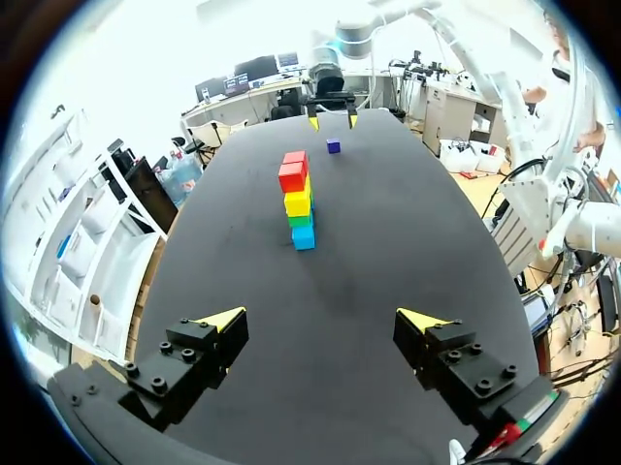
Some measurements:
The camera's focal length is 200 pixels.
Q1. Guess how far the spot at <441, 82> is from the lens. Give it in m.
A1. 1.35 meters.

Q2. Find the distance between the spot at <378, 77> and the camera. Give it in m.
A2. 2.13 meters.

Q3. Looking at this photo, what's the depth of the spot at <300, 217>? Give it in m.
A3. 0.29 meters.

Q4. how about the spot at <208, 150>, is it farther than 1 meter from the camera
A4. Yep.

